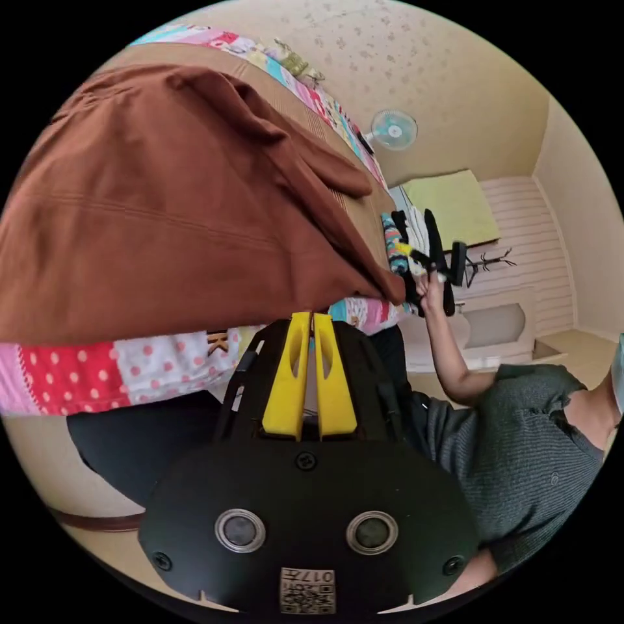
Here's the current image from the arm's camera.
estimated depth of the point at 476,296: 1.82 meters
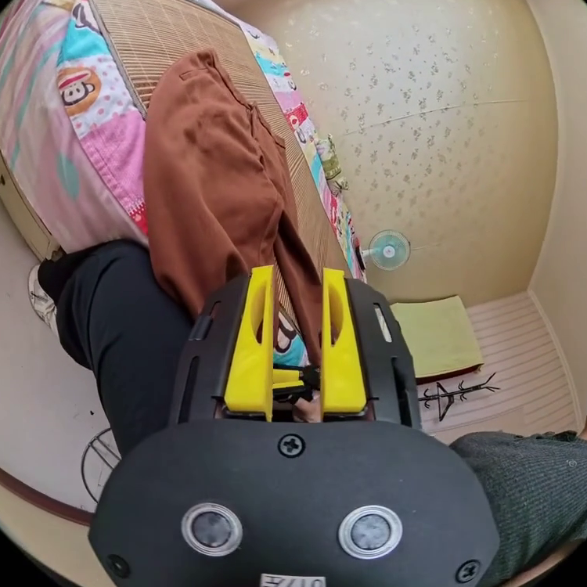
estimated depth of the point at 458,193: 1.65 meters
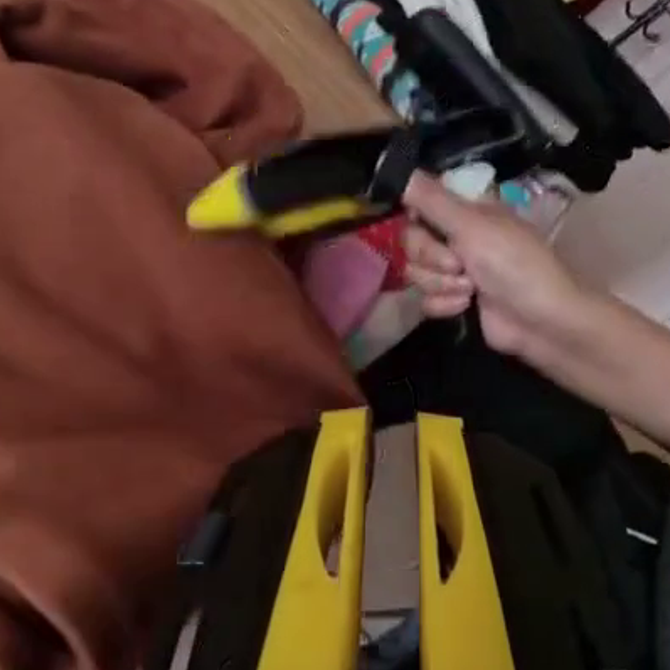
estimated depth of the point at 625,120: 0.67 meters
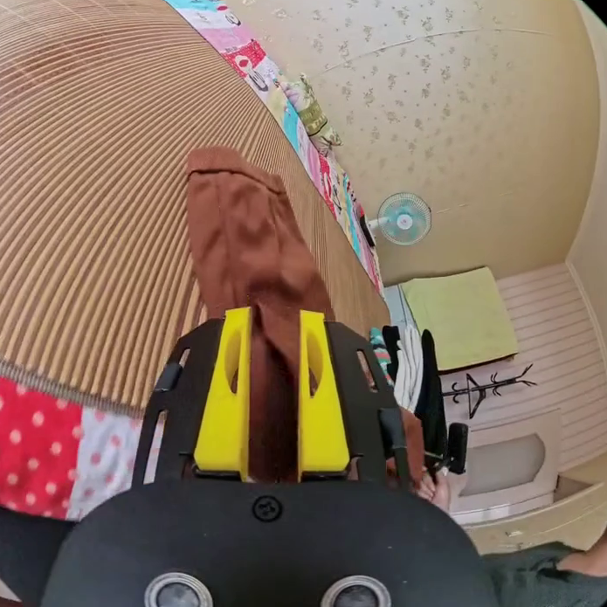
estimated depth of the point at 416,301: 2.52 meters
